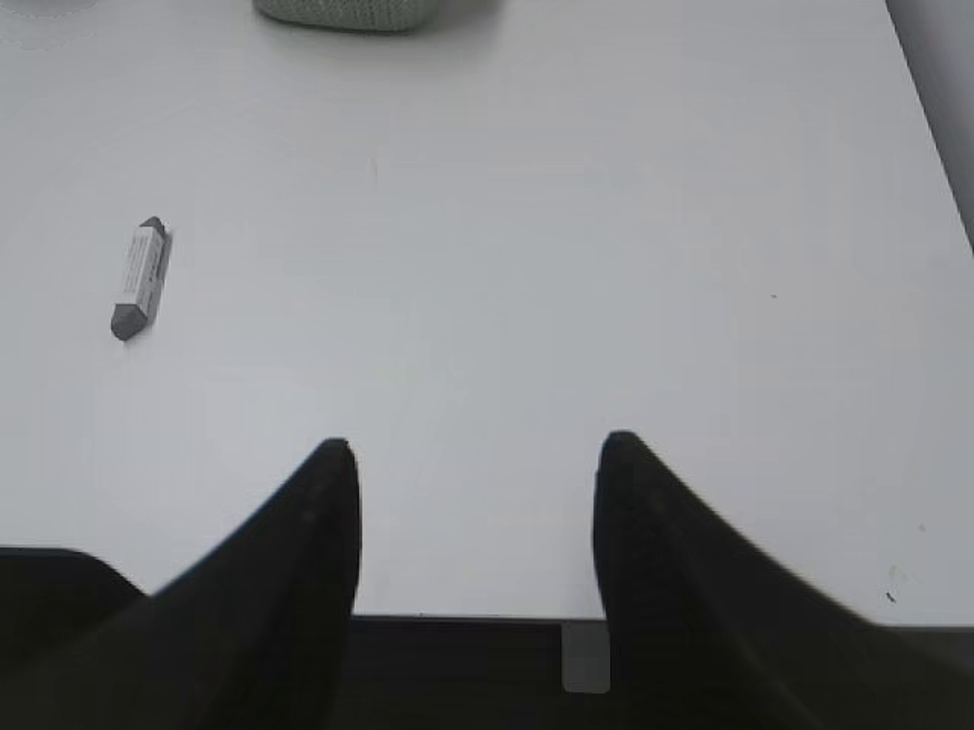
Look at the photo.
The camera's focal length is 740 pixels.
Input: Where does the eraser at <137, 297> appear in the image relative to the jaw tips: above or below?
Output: In the image, the eraser at <137, 297> is above the jaw tips.
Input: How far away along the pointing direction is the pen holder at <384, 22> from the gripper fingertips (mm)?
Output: 389 mm or so.
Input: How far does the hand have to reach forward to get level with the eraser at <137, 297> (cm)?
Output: It's 23.5 cm.
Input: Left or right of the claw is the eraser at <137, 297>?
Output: Confirmed: left.
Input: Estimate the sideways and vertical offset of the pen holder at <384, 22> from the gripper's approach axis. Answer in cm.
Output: The gripper should go 5.1 cm left and 5.9 cm up.
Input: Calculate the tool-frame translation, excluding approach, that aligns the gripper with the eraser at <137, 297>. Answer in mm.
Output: Aligning the claw with the eraser at <137, 297> in the gripper's frame takes 158 mm left and 56 mm down.
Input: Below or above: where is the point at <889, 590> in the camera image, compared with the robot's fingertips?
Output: In the camera image, the point at <889, 590> is below the robot's fingertips.
